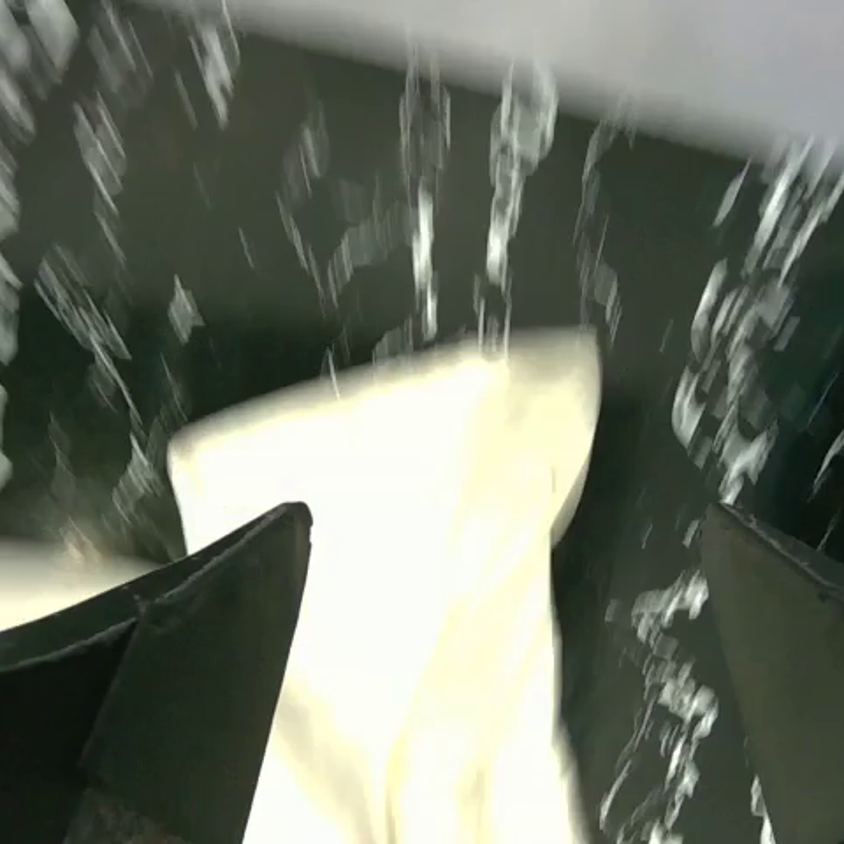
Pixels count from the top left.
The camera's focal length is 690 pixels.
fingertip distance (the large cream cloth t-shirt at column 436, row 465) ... 14.3 centimetres
